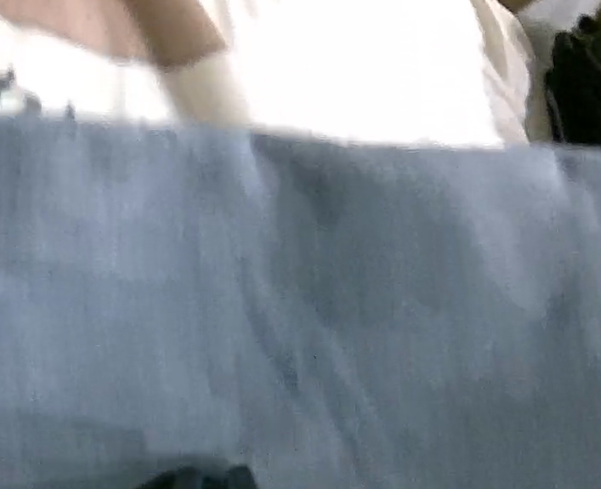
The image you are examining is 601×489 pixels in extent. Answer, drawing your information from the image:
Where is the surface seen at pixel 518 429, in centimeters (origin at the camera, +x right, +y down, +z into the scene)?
(6.3, 5.0, 16.7)

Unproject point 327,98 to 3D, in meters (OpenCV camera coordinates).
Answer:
(0.013, -0.066, 0.283)

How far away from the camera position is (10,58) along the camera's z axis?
0.579 feet

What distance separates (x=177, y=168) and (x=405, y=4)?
29.7cm

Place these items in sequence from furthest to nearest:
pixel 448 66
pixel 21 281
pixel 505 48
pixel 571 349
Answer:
pixel 505 48, pixel 448 66, pixel 571 349, pixel 21 281

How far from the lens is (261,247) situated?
0.170 m

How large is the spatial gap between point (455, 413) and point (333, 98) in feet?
0.548

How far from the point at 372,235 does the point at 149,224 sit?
62 mm

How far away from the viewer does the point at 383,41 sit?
14.03 inches

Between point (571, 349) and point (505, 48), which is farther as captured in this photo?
point (505, 48)

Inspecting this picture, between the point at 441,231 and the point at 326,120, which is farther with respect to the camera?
the point at 326,120

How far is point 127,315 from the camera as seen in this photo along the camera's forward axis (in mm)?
147

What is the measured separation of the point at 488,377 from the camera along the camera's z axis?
0.560 ft

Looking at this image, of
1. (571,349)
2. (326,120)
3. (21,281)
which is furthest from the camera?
(326,120)

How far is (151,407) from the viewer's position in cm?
13.9

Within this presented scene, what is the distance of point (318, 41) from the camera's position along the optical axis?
0.302 metres

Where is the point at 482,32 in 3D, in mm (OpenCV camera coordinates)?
(151, -173, 482)

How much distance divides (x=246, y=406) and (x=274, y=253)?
43mm

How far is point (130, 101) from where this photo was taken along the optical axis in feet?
0.662

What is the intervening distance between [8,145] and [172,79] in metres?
0.087

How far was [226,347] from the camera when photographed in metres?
0.154

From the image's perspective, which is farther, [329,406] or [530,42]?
[530,42]

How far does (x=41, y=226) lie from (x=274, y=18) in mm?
182
